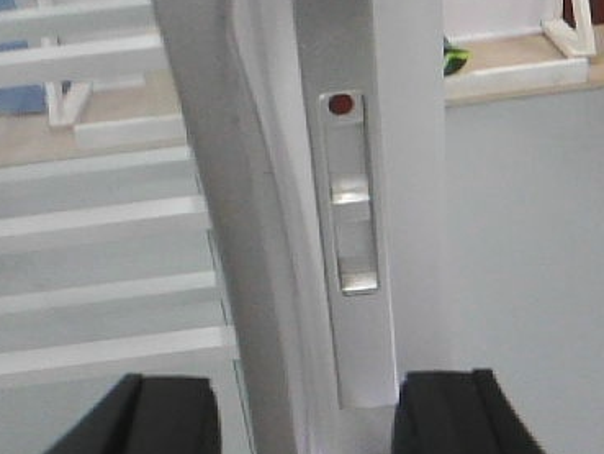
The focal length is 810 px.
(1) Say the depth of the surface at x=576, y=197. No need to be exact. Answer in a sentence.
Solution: The distance between the camera and the surface at x=576, y=197 comes out to 81 inches.
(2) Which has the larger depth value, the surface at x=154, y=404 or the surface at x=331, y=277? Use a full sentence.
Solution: Looking at the surface at x=154, y=404 and the surface at x=331, y=277, the one further back is the surface at x=331, y=277.
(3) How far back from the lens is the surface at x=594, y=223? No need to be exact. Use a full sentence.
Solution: The camera is separated from the surface at x=594, y=223 by 77 inches.
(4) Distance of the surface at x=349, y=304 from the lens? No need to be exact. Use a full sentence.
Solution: The surface at x=349, y=304 lies at roughly 13 inches from the camera.
